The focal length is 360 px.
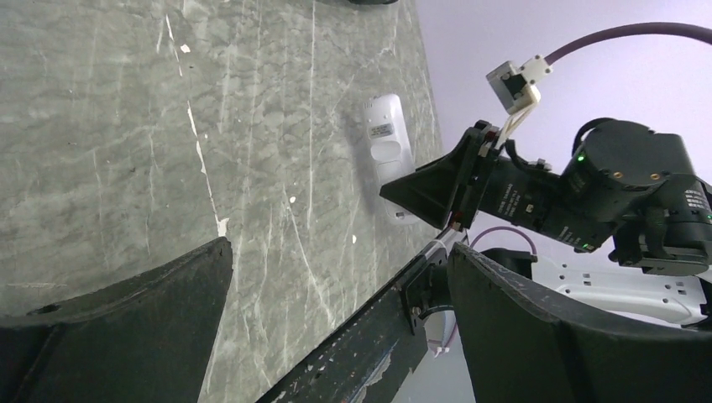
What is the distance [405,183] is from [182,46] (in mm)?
227

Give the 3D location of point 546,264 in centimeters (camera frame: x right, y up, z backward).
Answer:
(25.1, -8.0, -47.3)

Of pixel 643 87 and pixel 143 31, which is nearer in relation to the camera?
pixel 143 31

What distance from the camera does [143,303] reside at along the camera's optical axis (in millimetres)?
86

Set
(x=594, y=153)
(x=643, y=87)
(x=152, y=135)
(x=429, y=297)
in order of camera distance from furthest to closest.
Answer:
(x=643, y=87), (x=429, y=297), (x=594, y=153), (x=152, y=135)

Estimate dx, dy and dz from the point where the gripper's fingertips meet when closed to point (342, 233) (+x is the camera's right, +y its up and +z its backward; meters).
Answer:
(-0.008, -0.014, -0.236)

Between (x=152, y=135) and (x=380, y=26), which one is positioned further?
(x=380, y=26)

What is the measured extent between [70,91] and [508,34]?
0.725 metres

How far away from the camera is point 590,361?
6.0 cm

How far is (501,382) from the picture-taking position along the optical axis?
9.5 centimetres

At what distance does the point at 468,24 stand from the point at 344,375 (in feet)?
2.255

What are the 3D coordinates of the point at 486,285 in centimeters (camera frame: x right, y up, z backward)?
(3.8, -2.4, -10.6)

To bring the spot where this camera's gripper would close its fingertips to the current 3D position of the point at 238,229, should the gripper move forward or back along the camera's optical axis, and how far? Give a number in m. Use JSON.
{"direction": "forward", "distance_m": 0.119}

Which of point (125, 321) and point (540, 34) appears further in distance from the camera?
point (540, 34)

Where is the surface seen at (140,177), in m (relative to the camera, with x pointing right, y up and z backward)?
(-0.126, 0.015, -0.211)

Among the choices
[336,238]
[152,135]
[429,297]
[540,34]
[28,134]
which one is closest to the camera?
[28,134]

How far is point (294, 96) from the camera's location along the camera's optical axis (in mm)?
346

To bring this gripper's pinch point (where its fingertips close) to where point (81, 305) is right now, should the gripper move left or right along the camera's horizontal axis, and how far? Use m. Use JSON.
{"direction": "left", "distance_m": 0.055}

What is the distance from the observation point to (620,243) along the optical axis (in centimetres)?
30.9

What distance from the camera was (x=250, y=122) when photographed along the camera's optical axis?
0.292 meters

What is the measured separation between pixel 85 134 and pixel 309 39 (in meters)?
0.256

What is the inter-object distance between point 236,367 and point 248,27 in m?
0.269

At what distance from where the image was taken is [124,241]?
0.198 m

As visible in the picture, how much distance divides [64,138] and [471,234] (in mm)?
761

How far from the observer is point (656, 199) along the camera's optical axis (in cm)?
27.0

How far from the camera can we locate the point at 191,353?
112mm

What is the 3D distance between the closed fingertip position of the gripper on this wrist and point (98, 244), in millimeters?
133
